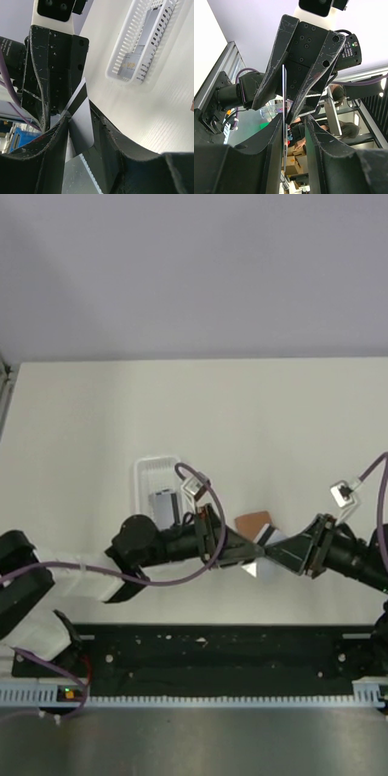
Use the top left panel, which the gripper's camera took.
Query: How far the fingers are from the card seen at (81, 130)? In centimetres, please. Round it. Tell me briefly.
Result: Looks like 3 centimetres.
